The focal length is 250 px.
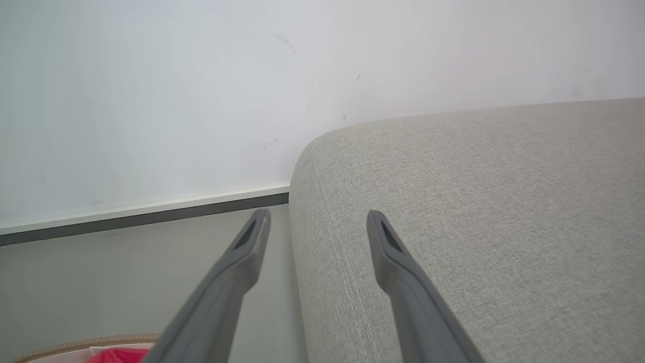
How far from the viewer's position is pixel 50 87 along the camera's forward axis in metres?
0.455

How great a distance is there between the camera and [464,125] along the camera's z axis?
33.0 cm

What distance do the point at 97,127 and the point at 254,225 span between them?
2.143 ft

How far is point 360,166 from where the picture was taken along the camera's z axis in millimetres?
294

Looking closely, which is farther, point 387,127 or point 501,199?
point 387,127

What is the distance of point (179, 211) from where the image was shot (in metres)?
0.698

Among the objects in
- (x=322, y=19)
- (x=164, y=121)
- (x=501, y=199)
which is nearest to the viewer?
(x=501, y=199)

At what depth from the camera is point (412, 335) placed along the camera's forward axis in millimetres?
62

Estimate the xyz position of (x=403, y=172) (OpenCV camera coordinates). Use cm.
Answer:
(8.7, -3.1, 26.7)

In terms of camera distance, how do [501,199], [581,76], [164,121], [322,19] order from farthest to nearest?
1. [581,76]
2. [164,121]
3. [322,19]
4. [501,199]

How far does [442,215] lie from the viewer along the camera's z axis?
0.214m

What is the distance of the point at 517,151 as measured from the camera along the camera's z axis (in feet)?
0.869

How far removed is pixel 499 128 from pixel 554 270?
8.58 inches

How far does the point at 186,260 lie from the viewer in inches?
23.94

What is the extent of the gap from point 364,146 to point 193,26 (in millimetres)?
410

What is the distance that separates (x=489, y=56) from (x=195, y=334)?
78.9 cm

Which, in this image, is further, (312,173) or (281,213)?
(281,213)

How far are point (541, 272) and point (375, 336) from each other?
122 millimetres

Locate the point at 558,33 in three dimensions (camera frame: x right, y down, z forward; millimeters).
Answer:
(586, -416, 574)

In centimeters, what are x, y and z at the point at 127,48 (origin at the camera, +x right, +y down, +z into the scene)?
(-36.8, -28.8, 44.7)

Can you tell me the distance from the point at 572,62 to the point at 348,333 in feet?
3.035

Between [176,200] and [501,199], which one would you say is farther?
[176,200]

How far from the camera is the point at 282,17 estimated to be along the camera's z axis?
469 millimetres
